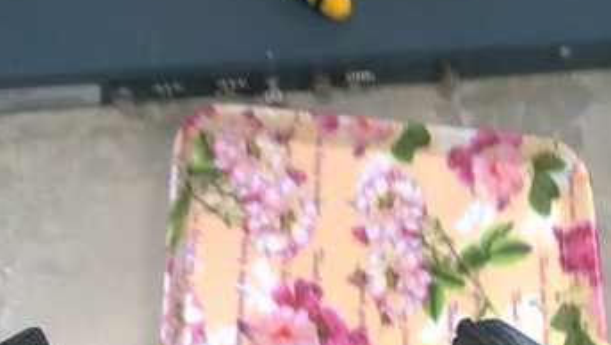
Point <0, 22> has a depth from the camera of 12.3 in.
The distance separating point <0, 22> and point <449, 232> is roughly 8.9 in.
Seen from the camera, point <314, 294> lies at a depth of 13.9 in.
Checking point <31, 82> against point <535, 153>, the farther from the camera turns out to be point <535, 153>.
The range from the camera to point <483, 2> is 14.8 in.
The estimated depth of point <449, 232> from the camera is 14.9 in.
